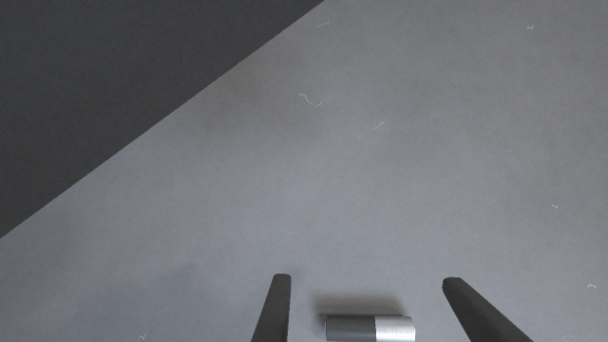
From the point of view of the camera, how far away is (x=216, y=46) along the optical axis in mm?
1166

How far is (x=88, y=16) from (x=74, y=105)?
437 millimetres

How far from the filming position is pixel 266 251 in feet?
0.69

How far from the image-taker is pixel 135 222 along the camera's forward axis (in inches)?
9.00

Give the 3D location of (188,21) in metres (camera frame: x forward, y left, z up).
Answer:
(1.223, 0.464, 0.601)

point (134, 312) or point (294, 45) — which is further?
point (294, 45)

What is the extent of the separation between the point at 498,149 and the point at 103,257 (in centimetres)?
29.2

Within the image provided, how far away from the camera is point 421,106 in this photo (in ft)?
0.74

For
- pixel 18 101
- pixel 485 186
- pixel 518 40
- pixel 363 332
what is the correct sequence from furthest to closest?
pixel 18 101 → pixel 518 40 → pixel 485 186 → pixel 363 332

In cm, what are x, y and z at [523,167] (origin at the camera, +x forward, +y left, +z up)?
(20.2, -14.6, 0.2)

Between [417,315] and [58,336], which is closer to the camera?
[417,315]

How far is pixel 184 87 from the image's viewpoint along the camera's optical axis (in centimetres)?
112.8

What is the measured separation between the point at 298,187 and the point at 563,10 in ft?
0.79

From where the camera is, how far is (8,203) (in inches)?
42.76

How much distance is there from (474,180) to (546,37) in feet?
0.42

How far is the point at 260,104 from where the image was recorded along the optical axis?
244 millimetres

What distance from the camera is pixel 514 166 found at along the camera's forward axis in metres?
0.20
